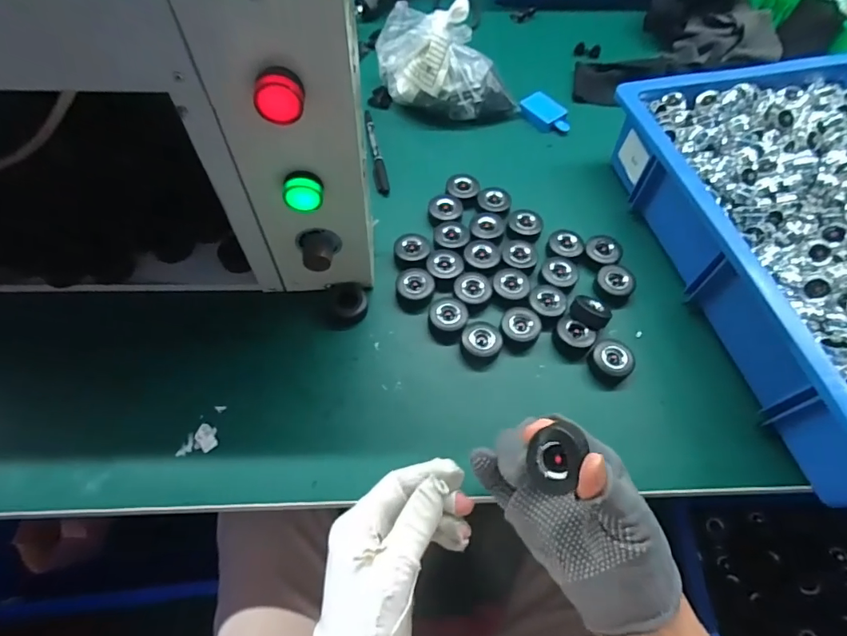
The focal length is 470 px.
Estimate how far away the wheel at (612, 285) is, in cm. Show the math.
Opposite edges: (594, 285), (636, 285)
Real size ≈ 4.3 cm
Size in the image = 636 − 594 = 42 px
Distance = focal length × real size / size in the image = 470 × 4.3 / 42 = 48.1 cm
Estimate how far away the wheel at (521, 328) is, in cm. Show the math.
Opposite edges: (521, 307), (521, 350)
Real size ≈ 4.1 cm
Size in the image = 350 − 307 = 43 px
Distance = focal length × real size / size in the image = 470 × 4.1 / 43 = 44.8 cm
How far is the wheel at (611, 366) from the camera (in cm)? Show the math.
Opposite edges: (594, 345), (627, 377)
Real size ≈ 4.3 cm
Size in the image = √((627 − 594)² + (377 − 345)²) = 46 px
Distance = focal length × real size / size in the image = 470 × 4.3 / 46 = 43.9 cm
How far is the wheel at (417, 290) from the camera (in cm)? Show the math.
Opposite edges: (414, 267), (414, 312)
Real size ≈ 4.5 cm
Size in the image = 312 − 267 = 45 px
Distance = focal length × real size / size in the image = 470 × 4.5 / 45 = 47.0 cm
